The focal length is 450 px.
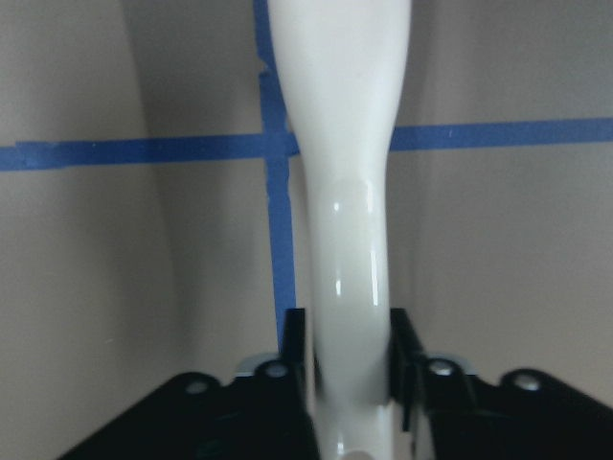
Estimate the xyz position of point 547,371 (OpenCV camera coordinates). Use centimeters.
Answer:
(11.8, 7.2, 22.6)

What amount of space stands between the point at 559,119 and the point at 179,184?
15.8 cm

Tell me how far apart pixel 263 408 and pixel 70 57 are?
0.148 m

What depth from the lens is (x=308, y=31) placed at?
12.9cm

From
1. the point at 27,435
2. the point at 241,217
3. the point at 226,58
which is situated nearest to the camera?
the point at 226,58

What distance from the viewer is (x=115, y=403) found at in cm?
22.2

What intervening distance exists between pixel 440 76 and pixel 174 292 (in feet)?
0.476

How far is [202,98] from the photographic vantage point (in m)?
0.173

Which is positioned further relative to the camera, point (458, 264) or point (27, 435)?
point (27, 435)

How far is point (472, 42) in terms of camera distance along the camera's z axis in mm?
171

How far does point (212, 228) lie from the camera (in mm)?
192

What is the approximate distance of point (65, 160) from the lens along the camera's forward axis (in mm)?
179

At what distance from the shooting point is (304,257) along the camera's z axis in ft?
0.652

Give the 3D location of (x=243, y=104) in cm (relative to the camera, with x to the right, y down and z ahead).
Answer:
(-2.8, -4.8, 17.5)

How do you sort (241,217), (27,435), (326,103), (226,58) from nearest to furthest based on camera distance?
(326,103), (226,58), (241,217), (27,435)

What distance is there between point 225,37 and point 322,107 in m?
0.061

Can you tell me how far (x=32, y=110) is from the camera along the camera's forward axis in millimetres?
172

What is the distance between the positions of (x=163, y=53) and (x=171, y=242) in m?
0.077

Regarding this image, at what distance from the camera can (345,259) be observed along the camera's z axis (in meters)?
0.134

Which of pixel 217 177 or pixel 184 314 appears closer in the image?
pixel 217 177

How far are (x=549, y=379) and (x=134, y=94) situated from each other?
0.165 m

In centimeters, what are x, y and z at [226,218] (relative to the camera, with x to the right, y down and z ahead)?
(-3.7, -0.5, 19.1)

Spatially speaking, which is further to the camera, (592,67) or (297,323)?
(592,67)
